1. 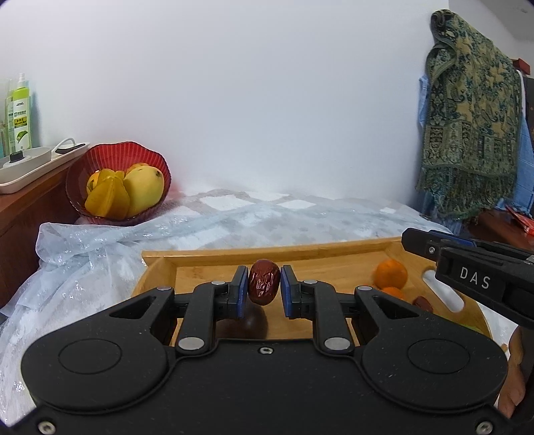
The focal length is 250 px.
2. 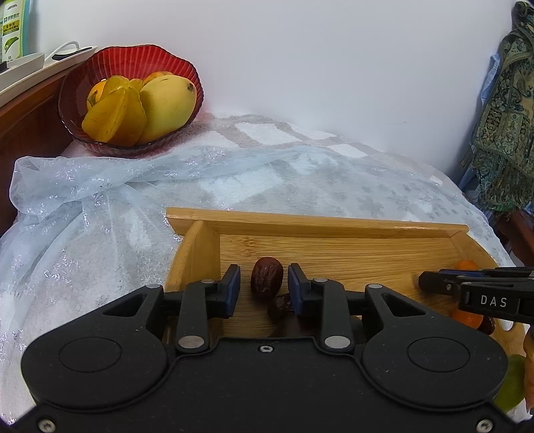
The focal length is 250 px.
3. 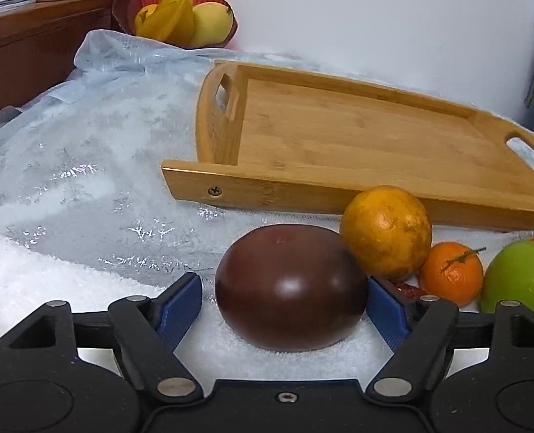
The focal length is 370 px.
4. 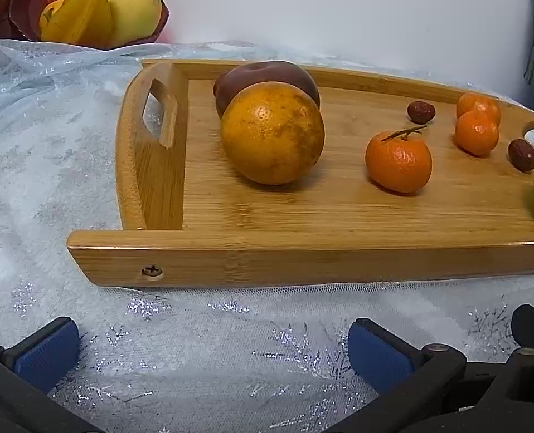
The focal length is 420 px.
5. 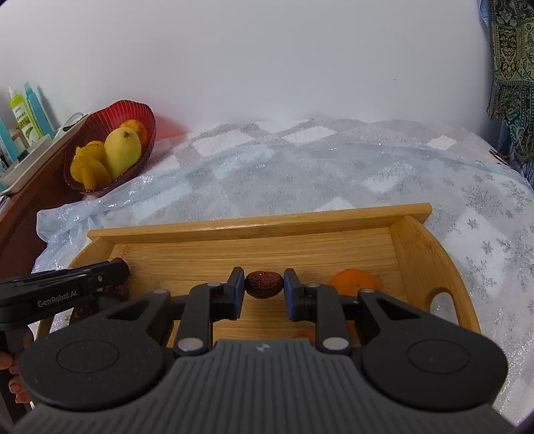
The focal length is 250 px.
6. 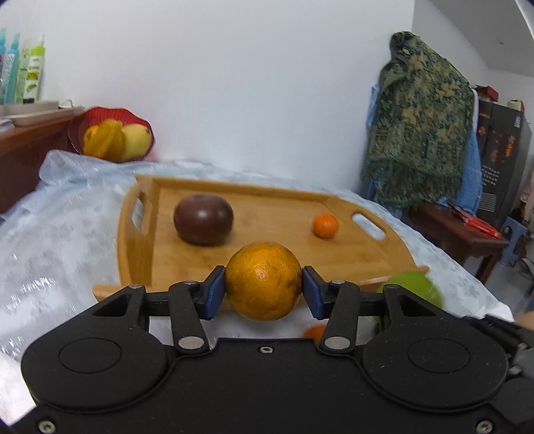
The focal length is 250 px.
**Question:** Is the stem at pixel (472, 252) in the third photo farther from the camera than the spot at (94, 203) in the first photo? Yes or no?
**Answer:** No.

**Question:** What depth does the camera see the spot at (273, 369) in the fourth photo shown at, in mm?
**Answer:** About 143 millimetres.

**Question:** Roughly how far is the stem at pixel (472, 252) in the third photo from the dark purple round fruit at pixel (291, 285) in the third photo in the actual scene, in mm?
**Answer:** About 117 millimetres.

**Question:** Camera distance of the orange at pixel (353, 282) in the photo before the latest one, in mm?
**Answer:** About 145 millimetres.

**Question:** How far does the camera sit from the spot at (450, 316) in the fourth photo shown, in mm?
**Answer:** About 174 millimetres.

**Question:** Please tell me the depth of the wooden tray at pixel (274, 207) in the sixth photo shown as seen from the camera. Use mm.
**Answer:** About 407 millimetres.

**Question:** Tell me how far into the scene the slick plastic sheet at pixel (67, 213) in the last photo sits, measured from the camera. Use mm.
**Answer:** About 253 millimetres.

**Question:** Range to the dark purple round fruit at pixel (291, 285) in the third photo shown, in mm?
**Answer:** About 138 millimetres.

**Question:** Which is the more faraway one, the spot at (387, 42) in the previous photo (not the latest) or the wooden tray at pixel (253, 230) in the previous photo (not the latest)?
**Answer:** The spot at (387, 42) in the previous photo (not the latest).

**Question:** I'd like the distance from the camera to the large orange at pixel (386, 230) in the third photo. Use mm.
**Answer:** About 180 millimetres.

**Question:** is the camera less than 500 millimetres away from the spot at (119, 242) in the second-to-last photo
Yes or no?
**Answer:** Yes.

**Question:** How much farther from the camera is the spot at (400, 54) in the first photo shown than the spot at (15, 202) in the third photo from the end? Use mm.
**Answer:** 330 millimetres.

